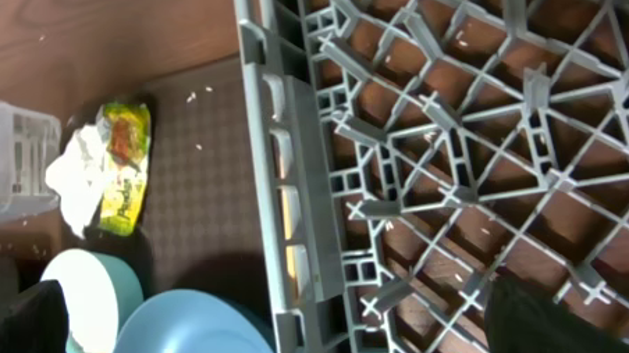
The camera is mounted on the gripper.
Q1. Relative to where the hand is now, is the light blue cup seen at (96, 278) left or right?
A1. left

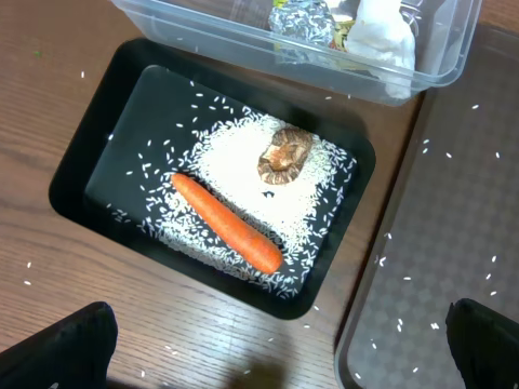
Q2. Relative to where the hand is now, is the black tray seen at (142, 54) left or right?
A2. left

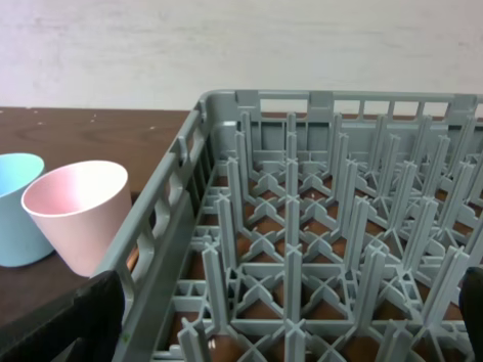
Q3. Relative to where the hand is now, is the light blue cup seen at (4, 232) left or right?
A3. left

